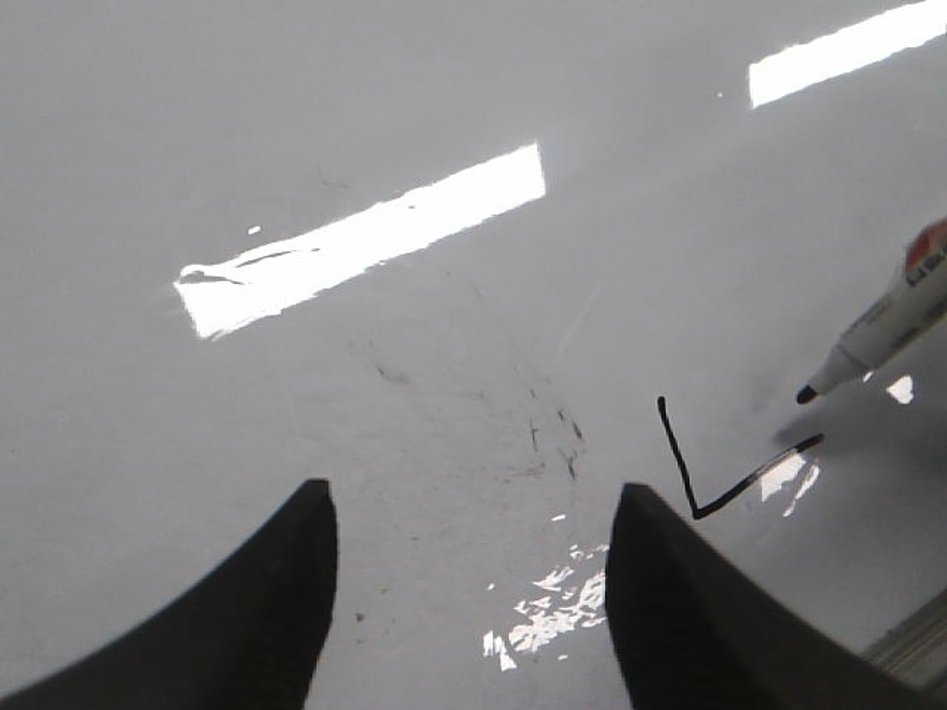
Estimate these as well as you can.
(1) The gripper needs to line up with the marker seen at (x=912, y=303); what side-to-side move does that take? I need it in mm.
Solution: Right 131mm.
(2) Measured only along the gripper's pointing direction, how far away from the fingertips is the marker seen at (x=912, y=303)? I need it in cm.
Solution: 10.7cm.
